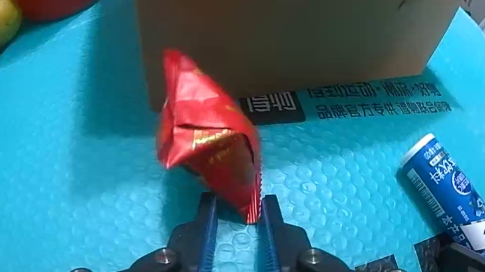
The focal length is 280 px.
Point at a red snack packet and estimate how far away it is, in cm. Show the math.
Pixel: (204, 133)
Endpoints: (182, 165), (238, 107)
Size in pixels = sqrt((238 - 182)^2 + (165 - 107)^2) = 81 px
Physical size: about 2.8 cm
Depth = focal length * physical size / size in pixels = 280 * 2.8 / 81 = 9.7 cm
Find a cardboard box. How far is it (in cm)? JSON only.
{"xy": [261, 29], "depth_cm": 13.0}
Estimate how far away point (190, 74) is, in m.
0.102
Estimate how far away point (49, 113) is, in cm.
15.3
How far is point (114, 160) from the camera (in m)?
0.138
